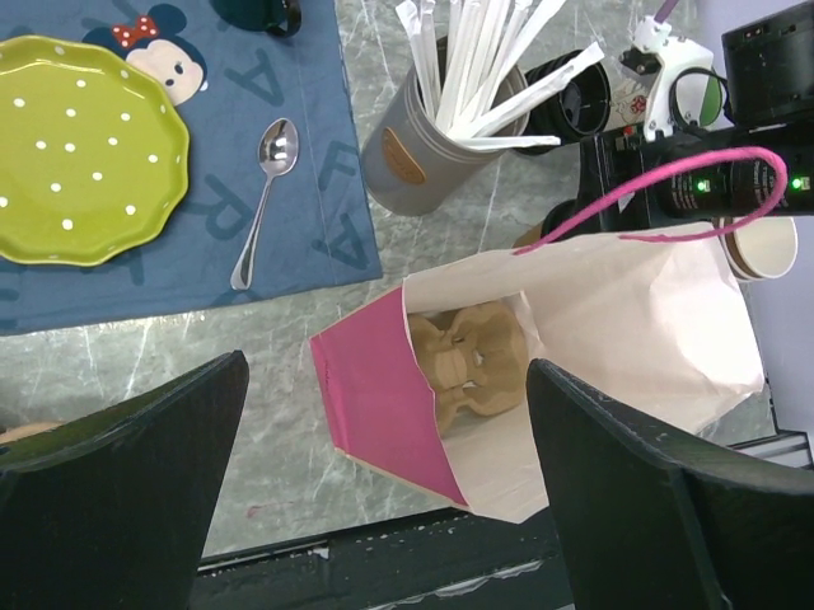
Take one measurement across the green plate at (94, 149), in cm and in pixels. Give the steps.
Physical size ≈ 19.1 cm
Edges: (94, 46), (94, 264)
Apparent size = 264 − 46 = 218 px
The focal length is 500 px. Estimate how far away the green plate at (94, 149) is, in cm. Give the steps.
Depth = focal length × physical size / apparent size = 500 × 19.1 / 218 = 43.8 cm
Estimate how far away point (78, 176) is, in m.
0.416
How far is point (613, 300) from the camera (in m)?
0.387
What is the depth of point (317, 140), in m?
0.503
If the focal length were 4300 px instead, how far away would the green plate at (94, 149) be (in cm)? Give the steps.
Depth = focal length × physical size / apparent size = 4300 × 19.1 / 218 = 376.7 cm
